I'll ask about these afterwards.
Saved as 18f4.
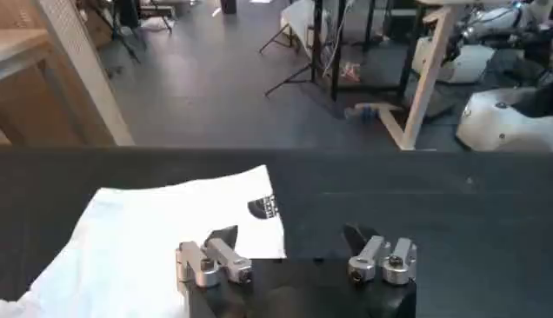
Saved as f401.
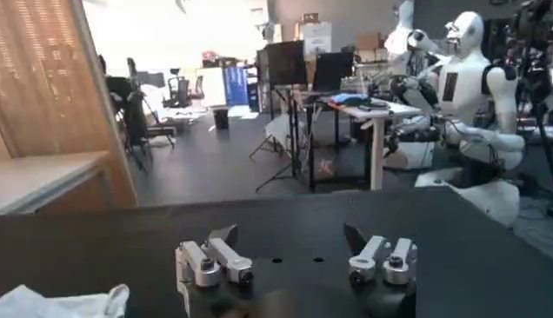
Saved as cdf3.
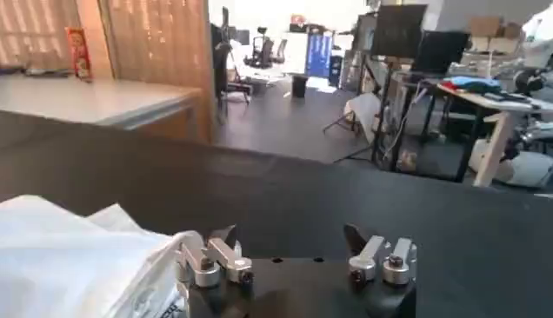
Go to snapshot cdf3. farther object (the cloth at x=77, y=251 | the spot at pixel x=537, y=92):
The spot at pixel x=537, y=92.
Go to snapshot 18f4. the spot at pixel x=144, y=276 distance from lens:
217 mm.
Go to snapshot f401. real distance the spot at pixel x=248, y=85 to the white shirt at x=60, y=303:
6953 mm.
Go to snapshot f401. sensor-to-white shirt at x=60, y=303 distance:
403 mm.
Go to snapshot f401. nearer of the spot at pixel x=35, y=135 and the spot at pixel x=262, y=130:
The spot at pixel x=35, y=135.
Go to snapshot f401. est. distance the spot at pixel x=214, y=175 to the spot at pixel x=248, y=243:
2719 mm.
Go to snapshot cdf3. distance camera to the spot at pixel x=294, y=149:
2839 mm.
